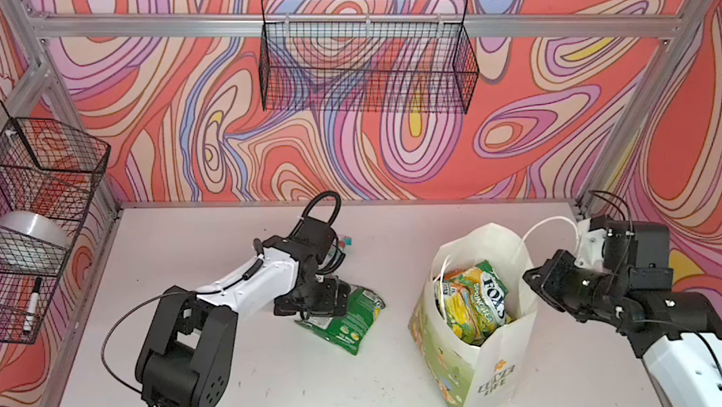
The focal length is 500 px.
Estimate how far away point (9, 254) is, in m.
0.738
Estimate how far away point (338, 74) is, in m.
1.027
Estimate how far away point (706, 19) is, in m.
0.894
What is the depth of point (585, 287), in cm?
64.9
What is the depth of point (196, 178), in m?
1.222
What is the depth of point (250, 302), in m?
0.638
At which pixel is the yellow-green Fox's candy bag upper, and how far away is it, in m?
(473, 299), 0.829 m
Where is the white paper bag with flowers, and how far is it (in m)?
(471, 379), 0.765 m
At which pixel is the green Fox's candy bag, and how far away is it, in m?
(348, 330), 0.973 m
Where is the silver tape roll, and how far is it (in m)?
(35, 228), 0.748 m
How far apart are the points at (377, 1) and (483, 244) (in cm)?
49.1
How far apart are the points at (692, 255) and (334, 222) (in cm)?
66.5
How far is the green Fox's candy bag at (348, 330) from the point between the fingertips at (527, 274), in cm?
35.3
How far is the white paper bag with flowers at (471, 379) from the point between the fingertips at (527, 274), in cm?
18.9
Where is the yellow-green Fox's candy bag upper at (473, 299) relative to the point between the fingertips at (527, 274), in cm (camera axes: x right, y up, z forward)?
-7.5, -4.4, 3.9
